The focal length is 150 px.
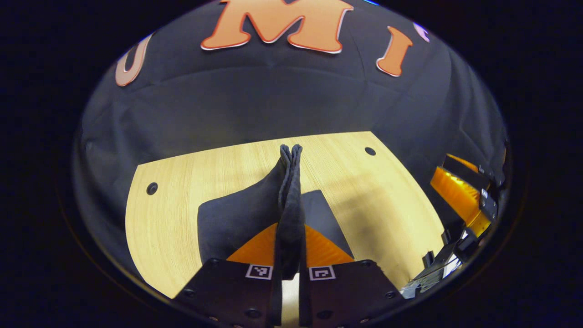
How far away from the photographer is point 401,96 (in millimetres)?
415

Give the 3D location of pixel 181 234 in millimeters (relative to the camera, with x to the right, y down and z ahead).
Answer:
(-272, 189, 245)

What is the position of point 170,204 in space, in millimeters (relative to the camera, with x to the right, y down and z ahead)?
(-339, 119, 290)

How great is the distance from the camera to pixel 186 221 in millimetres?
272

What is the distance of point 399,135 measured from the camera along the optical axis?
1.997 ft

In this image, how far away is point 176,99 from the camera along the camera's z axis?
0.246 m

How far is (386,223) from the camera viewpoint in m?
0.308

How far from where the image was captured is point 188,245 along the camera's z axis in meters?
0.231

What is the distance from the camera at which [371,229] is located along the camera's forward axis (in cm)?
29.7

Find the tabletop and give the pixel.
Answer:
(181, 191)

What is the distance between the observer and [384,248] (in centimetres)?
25.9
